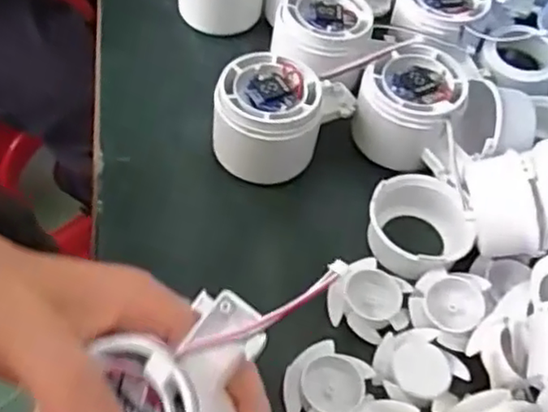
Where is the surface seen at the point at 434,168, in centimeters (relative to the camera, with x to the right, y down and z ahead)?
(8.9, -2.1, 36.1)

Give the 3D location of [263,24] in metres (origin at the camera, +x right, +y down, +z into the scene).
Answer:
(-0.007, -0.127, 0.450)

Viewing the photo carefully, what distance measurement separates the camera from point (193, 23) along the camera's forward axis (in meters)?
0.43

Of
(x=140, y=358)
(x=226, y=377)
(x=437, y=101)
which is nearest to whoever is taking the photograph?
(x=140, y=358)

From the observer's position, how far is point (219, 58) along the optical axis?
0.44 meters

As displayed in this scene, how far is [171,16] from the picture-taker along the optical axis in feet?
1.46

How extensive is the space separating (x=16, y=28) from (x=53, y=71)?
61 millimetres

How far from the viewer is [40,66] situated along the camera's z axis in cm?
72.1

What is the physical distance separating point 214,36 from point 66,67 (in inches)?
13.70

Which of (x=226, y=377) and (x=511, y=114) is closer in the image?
(x=226, y=377)

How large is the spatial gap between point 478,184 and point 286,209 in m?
0.12

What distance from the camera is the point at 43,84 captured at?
733 mm

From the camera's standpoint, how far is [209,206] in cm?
43.0

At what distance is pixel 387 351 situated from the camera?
31.2cm

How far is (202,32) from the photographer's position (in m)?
0.44

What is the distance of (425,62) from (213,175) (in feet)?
0.49

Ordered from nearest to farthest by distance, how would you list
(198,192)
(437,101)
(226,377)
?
(226,377) < (437,101) < (198,192)

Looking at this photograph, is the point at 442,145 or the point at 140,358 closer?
the point at 140,358

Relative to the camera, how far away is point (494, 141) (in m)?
0.35

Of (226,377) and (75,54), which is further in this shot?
(75,54)

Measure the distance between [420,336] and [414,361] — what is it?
14mm

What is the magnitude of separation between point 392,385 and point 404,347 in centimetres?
2.0

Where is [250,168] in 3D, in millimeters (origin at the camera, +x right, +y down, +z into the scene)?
(-13, -21, 355)
